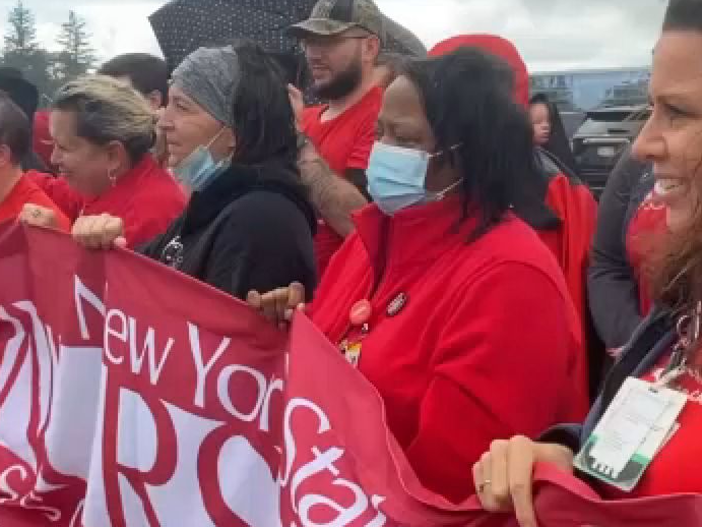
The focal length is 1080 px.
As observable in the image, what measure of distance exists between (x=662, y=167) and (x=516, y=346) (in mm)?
802

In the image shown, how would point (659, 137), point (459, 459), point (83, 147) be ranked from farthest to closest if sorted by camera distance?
1. point (83, 147)
2. point (459, 459)
3. point (659, 137)

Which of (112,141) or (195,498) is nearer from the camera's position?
(195,498)

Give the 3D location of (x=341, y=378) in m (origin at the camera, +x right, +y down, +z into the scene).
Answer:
(-0.02, 0.23, 2.17)

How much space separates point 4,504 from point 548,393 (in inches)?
64.9

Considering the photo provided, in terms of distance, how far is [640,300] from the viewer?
10.9 feet

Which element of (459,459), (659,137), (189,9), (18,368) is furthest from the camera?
(189,9)

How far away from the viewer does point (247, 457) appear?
2.38 m

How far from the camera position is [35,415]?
311 cm

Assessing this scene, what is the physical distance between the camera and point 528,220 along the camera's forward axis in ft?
9.15

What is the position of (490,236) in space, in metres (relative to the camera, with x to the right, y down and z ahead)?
(0.31, -0.06, 2.41)

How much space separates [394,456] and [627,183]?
183 centimetres

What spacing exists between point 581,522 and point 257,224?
1646mm

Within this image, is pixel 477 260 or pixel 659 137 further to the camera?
pixel 477 260

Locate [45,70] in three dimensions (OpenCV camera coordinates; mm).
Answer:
(-3128, -1969, 11076)

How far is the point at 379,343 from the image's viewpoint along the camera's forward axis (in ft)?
7.90

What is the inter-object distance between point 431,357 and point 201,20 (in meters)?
3.76

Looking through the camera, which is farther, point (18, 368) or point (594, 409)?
point (18, 368)

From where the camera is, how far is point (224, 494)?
2406 mm

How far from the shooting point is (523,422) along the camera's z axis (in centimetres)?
224

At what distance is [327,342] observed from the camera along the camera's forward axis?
7.37 ft

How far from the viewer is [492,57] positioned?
2580 mm

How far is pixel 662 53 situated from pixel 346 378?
0.94 m
